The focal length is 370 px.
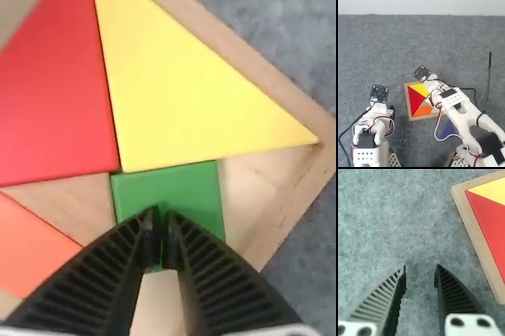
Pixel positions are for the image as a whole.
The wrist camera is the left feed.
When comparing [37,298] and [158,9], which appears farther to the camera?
[158,9]

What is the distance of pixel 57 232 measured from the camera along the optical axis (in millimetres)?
122

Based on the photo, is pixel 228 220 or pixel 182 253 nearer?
pixel 182 253

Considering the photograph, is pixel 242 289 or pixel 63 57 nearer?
pixel 242 289

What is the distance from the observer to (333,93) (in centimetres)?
13.4

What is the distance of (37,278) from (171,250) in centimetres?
4.6

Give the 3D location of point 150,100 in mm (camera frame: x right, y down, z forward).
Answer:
(-5, -22, 121)

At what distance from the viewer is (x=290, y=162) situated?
13.4 cm

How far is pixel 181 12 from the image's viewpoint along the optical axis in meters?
0.12

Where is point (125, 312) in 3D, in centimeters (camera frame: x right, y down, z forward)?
(-1.1, 3.6, 9.6)

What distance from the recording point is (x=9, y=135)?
118 millimetres

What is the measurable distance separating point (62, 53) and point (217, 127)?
2.17 inches

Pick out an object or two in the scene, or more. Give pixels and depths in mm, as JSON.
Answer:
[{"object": "yellow triangle", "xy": [179, 86], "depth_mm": 121}, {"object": "green square", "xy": [167, 189], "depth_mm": 123}, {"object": "red triangle", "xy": [33, 120], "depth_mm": 118}]

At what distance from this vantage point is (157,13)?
4.64 inches

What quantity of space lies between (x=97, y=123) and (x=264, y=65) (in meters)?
0.06

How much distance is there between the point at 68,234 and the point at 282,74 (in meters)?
0.09

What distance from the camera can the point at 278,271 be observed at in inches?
5.59

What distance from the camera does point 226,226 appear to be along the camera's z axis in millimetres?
135
